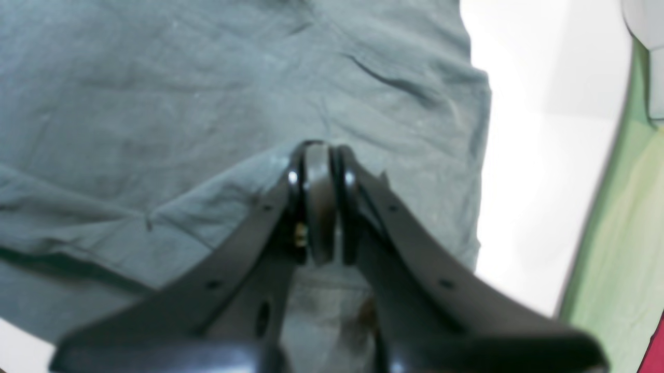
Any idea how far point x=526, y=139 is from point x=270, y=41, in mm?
Around 251 mm, point to point.
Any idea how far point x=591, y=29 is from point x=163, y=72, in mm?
Around 419 mm, point to point.
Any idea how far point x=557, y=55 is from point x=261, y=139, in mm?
Around 310 mm, point to point.
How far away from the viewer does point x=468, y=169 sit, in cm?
I'd estimate 25.0 cm.
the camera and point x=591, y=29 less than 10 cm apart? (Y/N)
N
